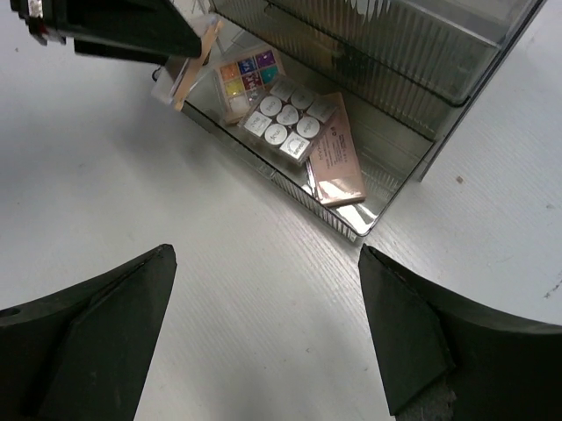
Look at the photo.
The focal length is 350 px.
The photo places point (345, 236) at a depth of 304 millimeters.
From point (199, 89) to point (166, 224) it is 151 millimeters.
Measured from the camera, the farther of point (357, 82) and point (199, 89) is point (199, 89).
